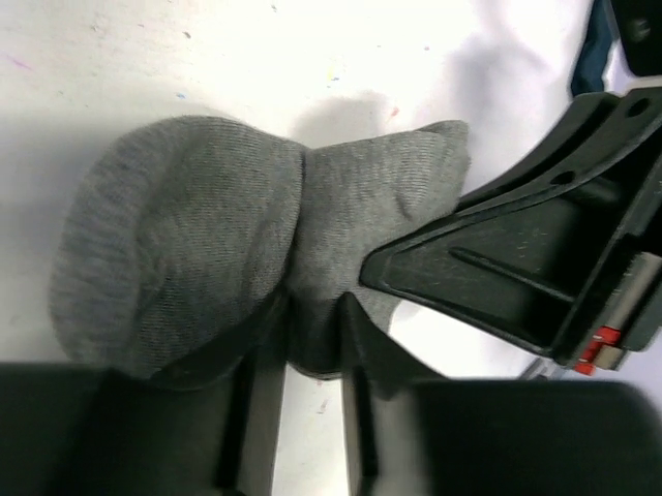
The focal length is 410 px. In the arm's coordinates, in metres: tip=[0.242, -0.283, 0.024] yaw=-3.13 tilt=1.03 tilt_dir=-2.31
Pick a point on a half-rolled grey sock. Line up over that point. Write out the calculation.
Half-rolled grey sock: pixel (180, 224)
Where the gripper would land: (313, 298)
Gap right in the picture ≈ -0.045 m
Gap up in the picture ≈ 0.031 m
Picture right, in the arm's axes = (cos(yaw), sin(yaw)) = (cos(-3.13), sin(-3.13)) = (-1.000, -0.012)
Picture up, in the arm's axes = (-sin(yaw), cos(yaw)) = (0.012, -1.000)
Move = gap right × picture right + gap up × picture up = -0.045 × (-1.000, -0.012) + 0.031 × (0.012, -1.000) = (0.045, -0.030) m
Goal = tip + move = (0.242, -0.283) + (0.045, -0.030) = (0.287, -0.313) m
Length of the move = √(0.045² + (-0.030)²) = 0.054 m
Lined up before moving (within 0.02 m)? 0.054 ≥ 0.02, so no
